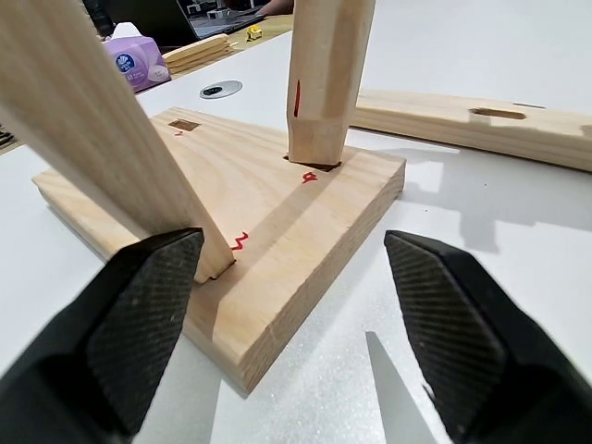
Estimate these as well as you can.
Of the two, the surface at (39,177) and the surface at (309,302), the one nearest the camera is the surface at (309,302).
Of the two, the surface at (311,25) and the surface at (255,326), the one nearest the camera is the surface at (255,326).
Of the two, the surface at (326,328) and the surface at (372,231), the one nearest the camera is the surface at (326,328).
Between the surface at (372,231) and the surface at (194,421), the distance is 12.2 cm.
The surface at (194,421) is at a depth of 10.6 cm.
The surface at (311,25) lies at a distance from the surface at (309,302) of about 12.6 cm.
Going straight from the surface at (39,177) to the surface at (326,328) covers 22.5 cm.
